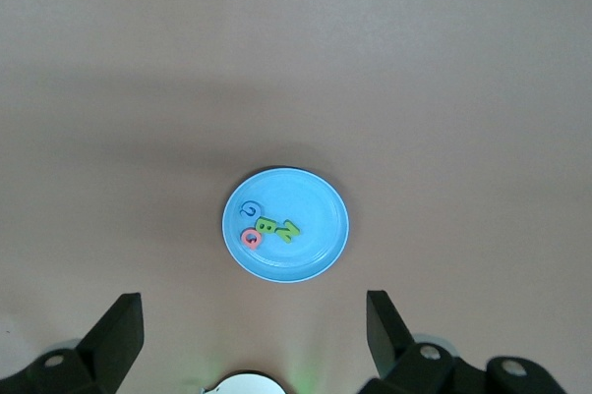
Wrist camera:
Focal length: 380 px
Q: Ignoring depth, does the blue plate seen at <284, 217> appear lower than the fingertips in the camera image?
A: no
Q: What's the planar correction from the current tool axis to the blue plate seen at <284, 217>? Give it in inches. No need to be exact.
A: 1 in to the right, 3 in down
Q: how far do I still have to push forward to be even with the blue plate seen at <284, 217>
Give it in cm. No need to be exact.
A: 44 cm
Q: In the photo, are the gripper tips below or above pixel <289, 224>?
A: below
